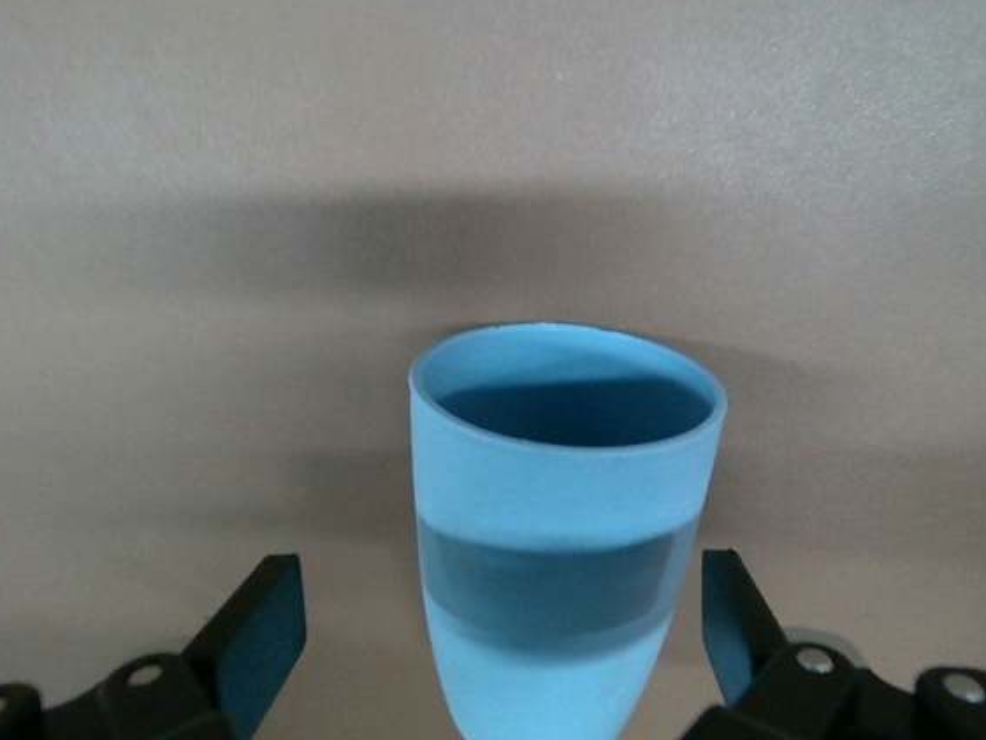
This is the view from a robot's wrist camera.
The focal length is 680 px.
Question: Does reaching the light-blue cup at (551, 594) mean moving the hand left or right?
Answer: right

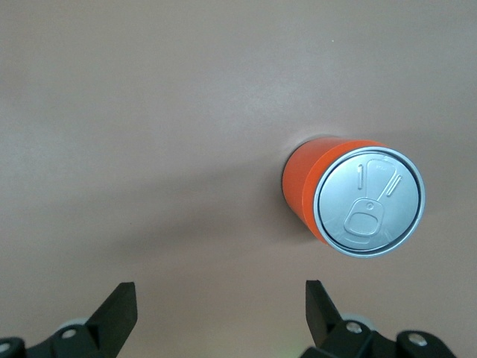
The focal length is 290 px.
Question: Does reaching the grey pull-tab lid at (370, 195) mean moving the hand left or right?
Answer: right

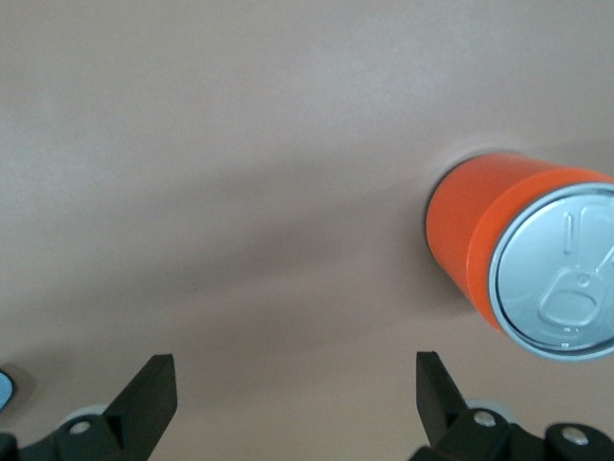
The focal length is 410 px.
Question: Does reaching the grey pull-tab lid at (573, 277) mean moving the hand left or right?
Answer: right

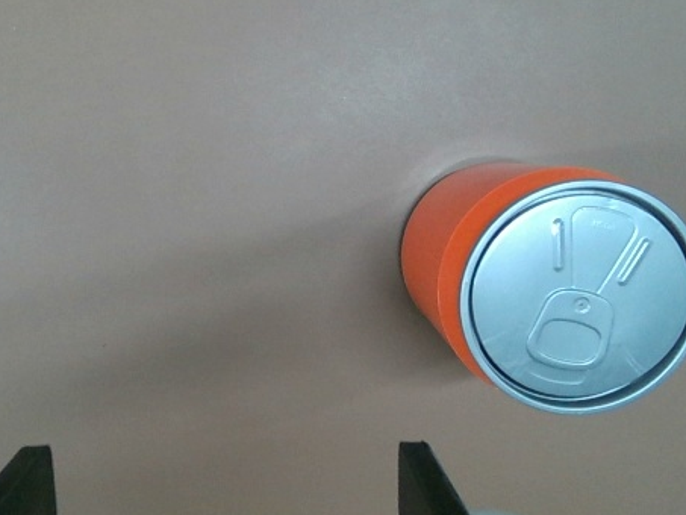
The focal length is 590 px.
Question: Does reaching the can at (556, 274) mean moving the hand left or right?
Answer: right

